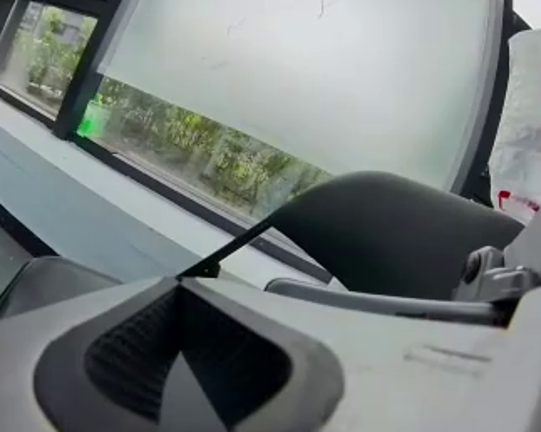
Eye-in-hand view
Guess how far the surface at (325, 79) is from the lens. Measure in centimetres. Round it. 94 centimetres
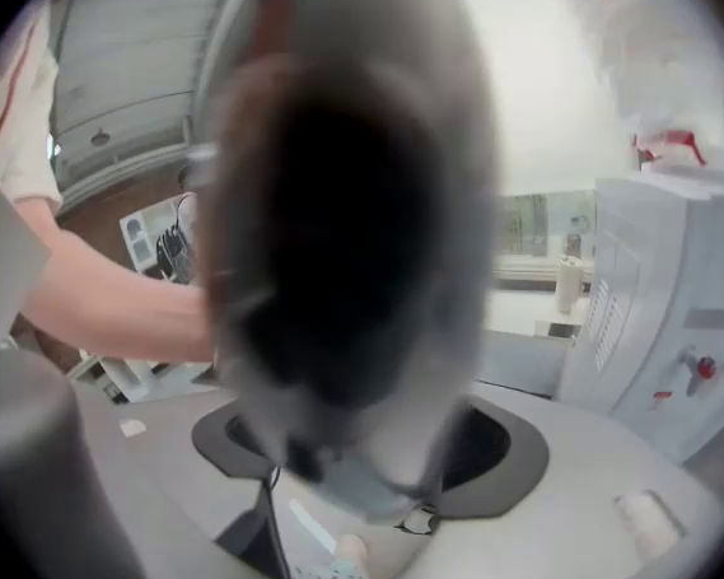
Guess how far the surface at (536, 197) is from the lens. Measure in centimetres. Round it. 56 centimetres
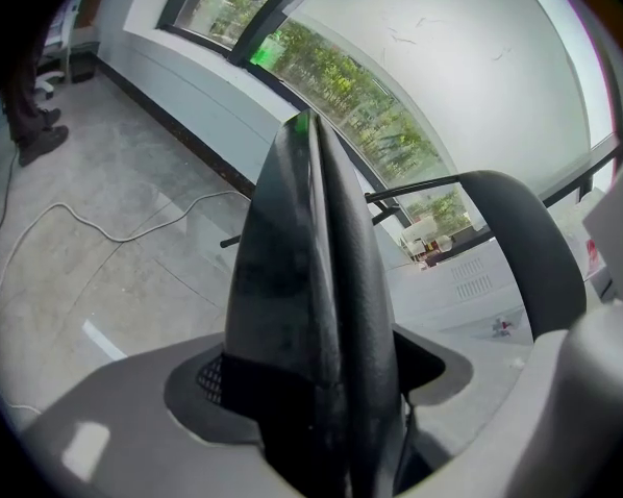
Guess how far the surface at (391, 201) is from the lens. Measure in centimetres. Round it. 80 centimetres
